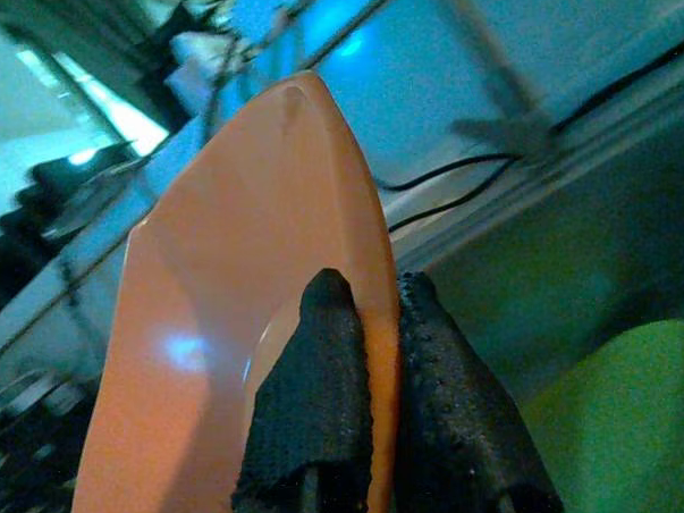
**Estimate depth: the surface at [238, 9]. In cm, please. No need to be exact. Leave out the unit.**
41

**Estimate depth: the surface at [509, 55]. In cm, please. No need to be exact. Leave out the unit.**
41

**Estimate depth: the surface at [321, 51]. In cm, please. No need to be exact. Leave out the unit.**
43

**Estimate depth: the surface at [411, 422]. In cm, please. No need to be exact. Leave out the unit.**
6

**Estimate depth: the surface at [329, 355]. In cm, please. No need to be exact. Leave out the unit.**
7

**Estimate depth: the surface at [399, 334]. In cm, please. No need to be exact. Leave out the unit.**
7

